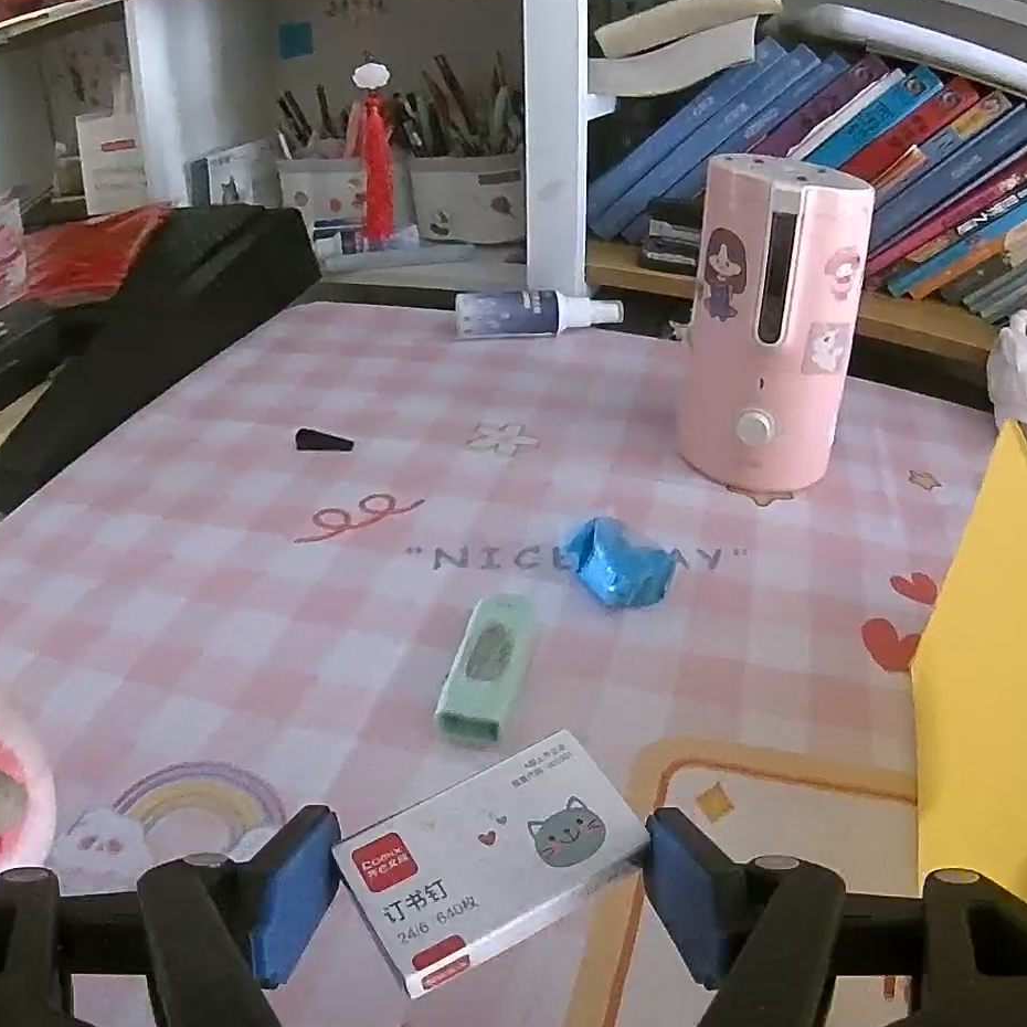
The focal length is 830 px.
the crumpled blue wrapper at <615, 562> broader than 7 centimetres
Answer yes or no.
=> No.
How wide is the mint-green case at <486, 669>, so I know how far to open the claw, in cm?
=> 2.7 centimetres.
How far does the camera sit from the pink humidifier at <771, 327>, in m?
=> 0.354 metres.
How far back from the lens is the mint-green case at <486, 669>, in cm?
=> 29.7 centimetres.
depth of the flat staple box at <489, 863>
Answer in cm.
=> 13.6 centimetres.
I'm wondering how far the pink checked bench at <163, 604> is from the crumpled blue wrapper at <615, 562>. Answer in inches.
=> 7.9 inches.
